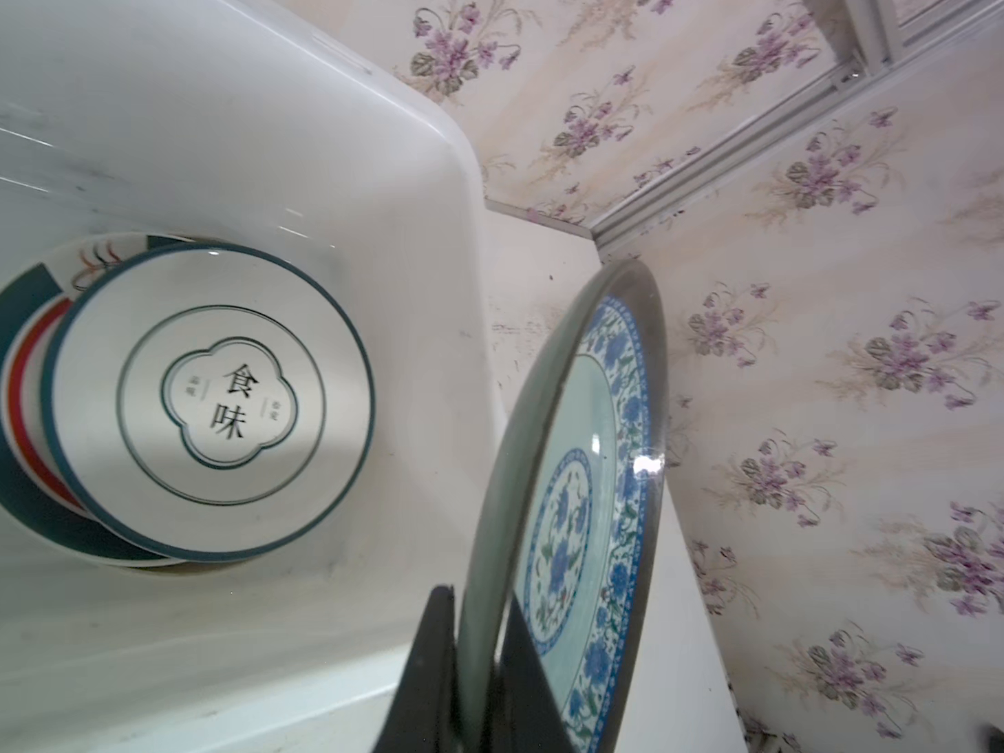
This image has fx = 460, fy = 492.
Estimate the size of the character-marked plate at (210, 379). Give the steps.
Actual span ≈ 17.7 cm
Edges: (130, 263), (286, 540)
Span in pixels = sqrt((286 - 130)^2 + (540 - 263)^2) = 318 px
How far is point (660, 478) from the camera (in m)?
0.190
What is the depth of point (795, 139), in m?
0.621
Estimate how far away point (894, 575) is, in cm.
56.0
